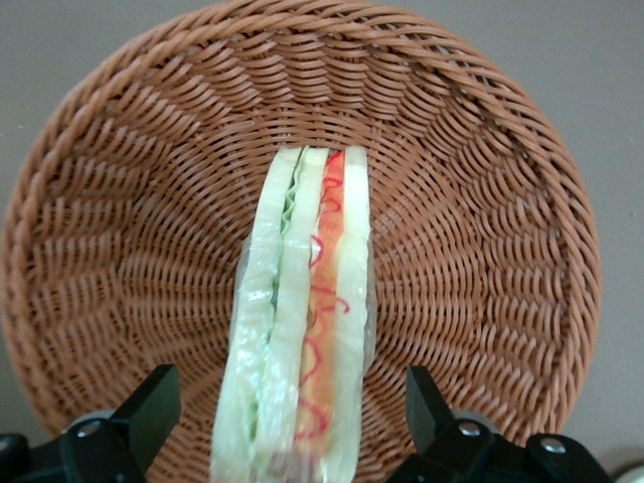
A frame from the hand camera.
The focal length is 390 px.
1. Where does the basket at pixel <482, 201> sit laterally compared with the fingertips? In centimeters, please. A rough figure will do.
Looks like 10 centimeters right.
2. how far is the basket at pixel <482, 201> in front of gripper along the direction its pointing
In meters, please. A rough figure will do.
0.06 meters ahead.
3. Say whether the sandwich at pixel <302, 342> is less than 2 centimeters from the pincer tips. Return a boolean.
False
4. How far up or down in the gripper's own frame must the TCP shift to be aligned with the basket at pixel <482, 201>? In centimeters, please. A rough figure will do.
The gripper should go 7 centimeters up.
